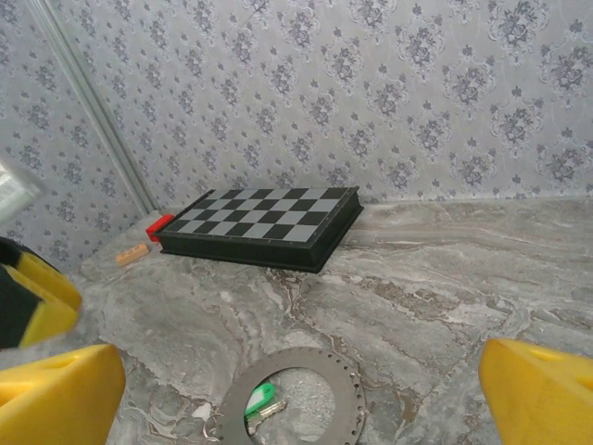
Query: Looking down the gripper's axis, how far ahead of the tips is the key at [258, 417]? Round it. Use a full sentence.
Result: The key at [258, 417] lies ahead of the gripper tips, along the gripper axis, by 16 centimetres.
Query: Looking down the gripper's axis, how far ahead of the tips is the perforated metal disc at [345, 428]? Round it. Use a full sentence.
Result: The perforated metal disc at [345, 428] lies ahead of the gripper tips, along the gripper axis, by 13 centimetres.
Query: Compared with the jaws, is the key at [258, 417] on the left or the right? Tell me briefly.
Result: Measured against the claw, the key at [258, 417] lies left.
Query: Tell me which way, left or right, the TCP should go for the perforated metal disc at [345, 428]. Use a full sentence.
Result: Horizontally, the perforated metal disc at [345, 428] is offset from the gripper to the right.
